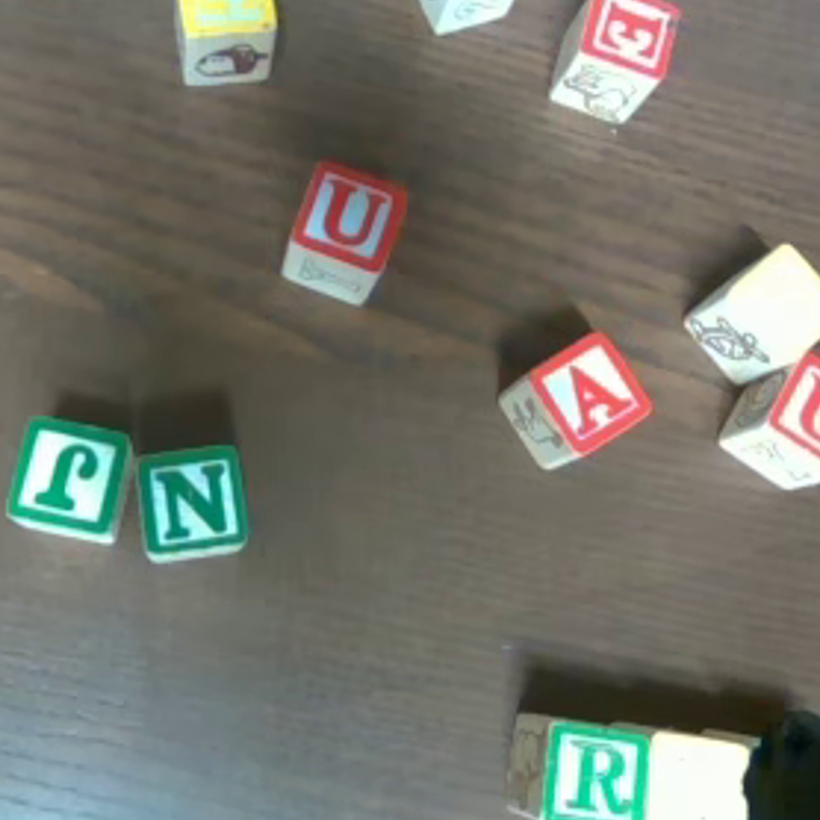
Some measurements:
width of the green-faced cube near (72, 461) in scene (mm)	30
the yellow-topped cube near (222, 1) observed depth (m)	0.306
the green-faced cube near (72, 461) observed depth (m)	0.273
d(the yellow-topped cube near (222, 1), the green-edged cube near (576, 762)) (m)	0.255
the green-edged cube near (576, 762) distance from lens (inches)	10.6
